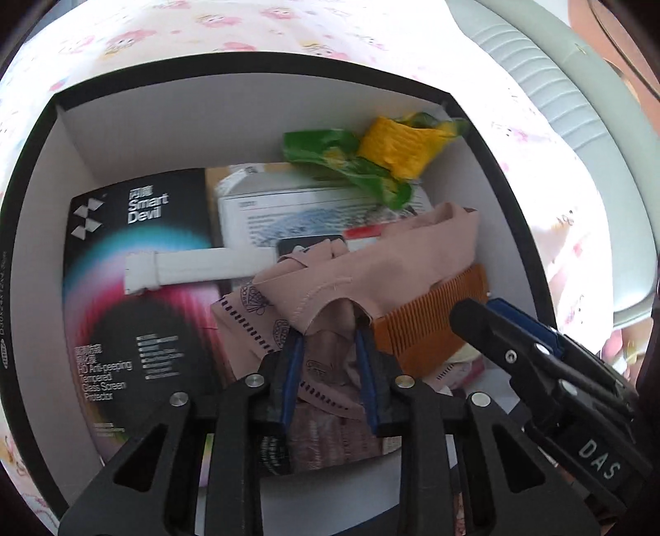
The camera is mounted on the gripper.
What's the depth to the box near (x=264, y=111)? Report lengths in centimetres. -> 14.1
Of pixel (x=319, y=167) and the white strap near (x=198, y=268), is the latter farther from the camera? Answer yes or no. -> No
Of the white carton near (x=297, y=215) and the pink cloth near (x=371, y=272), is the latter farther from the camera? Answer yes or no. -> No
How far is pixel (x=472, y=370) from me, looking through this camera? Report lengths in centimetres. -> 16.3
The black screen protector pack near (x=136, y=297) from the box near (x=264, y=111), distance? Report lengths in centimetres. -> 13.7
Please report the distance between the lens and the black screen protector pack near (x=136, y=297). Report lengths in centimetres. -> 10.2
